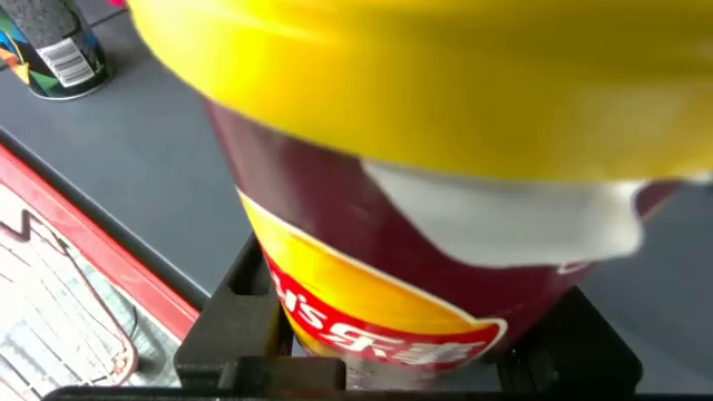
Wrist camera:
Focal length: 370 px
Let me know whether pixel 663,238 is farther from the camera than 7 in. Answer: yes
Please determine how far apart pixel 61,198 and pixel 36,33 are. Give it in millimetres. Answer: My estimate is 116 mm.
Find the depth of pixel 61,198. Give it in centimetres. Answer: I'd estimate 25.5 cm.
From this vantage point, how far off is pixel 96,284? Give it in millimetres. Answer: Pixel 96,284 sits about 1092 mm away.
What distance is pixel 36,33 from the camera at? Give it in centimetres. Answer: Somewhere near 25.4 cm.
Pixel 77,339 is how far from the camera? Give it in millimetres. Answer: 1033 mm.
